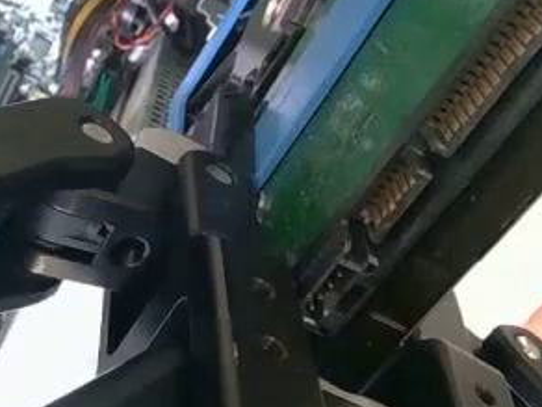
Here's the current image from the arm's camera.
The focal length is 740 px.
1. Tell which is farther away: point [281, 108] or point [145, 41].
point [145, 41]
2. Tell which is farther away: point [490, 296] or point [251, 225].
point [490, 296]
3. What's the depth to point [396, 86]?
approx. 110 mm
